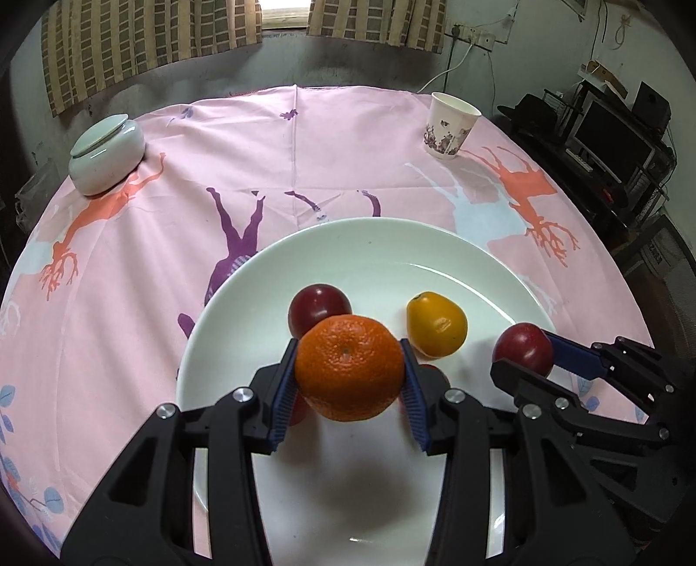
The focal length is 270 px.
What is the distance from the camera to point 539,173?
1.106 ft

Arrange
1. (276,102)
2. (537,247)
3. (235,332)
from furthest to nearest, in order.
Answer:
(276,102) > (537,247) > (235,332)

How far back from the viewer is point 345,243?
0.192 m

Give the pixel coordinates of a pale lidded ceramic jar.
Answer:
(107, 159)

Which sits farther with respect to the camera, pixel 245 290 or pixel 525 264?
pixel 525 264

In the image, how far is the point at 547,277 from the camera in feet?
0.744

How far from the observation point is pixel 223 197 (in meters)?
0.241

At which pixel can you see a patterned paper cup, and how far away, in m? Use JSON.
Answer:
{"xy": [450, 131], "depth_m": 0.296}

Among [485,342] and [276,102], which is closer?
[485,342]

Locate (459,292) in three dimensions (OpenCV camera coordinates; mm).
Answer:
(87, 13, 196)

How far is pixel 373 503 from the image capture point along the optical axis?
113 mm

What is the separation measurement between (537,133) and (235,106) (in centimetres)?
109.0

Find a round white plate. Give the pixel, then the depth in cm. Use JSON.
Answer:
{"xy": [244, 305], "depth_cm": 15.7}

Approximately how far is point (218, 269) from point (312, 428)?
141 millimetres

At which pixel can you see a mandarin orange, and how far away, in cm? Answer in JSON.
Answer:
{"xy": [348, 370], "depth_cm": 9.1}

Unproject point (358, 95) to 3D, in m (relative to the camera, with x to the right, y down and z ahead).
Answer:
(0.021, -0.354, 0.437)

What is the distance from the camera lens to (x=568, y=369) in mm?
114

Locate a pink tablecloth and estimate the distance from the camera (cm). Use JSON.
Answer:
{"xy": [152, 261], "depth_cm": 18.9}

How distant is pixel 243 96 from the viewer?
410 millimetres

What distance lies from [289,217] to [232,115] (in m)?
0.290

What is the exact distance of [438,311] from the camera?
0.152 m

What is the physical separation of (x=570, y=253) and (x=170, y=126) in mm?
649
